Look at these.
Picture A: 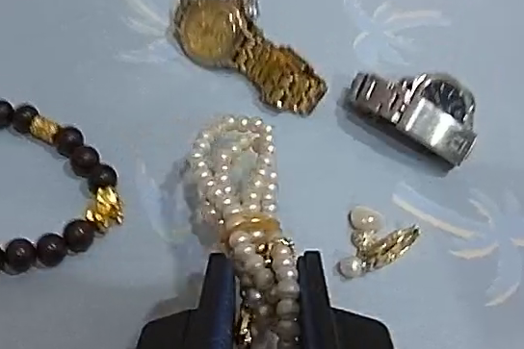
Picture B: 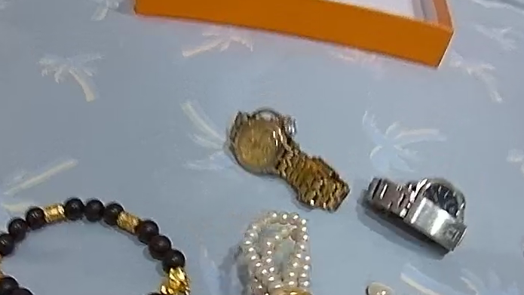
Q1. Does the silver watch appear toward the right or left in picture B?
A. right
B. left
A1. A

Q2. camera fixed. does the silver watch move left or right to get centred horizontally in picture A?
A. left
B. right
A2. A

